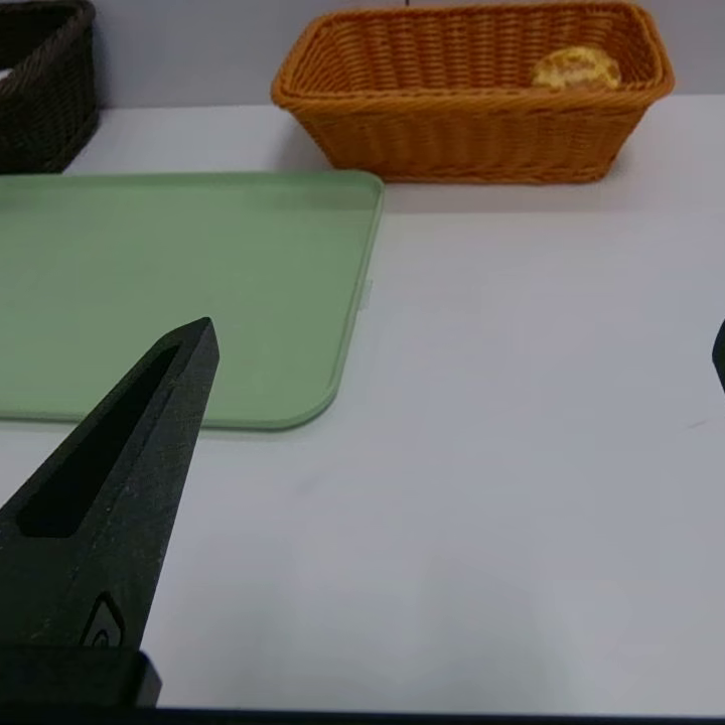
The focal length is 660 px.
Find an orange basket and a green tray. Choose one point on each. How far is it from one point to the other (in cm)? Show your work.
Orange basket: pixel (413, 99), depth ≈ 45.4 cm
Green tray: pixel (10, 310), depth ≈ 45.9 cm
Gap in the image plane ≈ 32.0 cm
Depth gap = 45.9 - 45.4 = 0.5 cm
Total distance = sqrt(gap in the image plane^2 + depth gap^2) = sqrt(32.0^2 + 0.5^2) = 32.0 cm
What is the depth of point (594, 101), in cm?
43.8
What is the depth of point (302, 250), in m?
0.482
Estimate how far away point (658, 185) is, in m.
0.514
